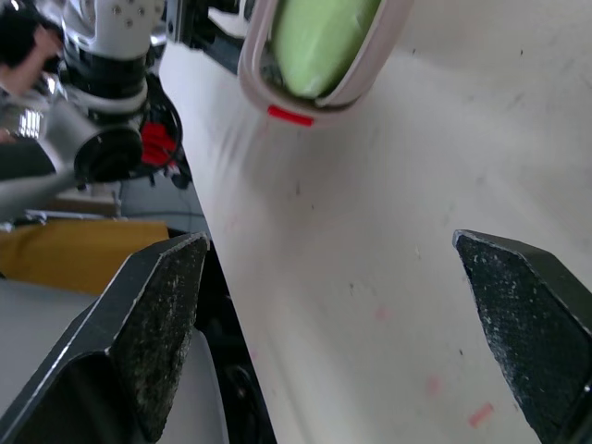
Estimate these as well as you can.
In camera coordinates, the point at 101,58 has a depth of 254 millimetres.
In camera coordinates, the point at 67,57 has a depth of 260 millimetres.
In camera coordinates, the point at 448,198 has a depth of 148 millimetres.
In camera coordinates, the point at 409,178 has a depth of 169 millimetres.
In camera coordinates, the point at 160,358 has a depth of 68 millimetres.
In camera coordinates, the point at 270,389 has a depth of 274 millimetres.
